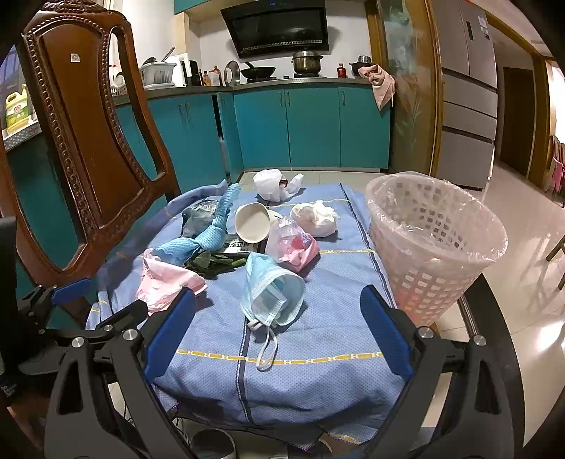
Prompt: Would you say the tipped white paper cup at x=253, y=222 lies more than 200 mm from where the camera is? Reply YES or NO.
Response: YES

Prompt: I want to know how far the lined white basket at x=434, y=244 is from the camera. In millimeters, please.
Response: About 211 mm.

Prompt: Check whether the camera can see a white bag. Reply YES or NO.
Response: YES

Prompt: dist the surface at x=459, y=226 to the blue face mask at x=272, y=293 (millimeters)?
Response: It's about 420 mm.

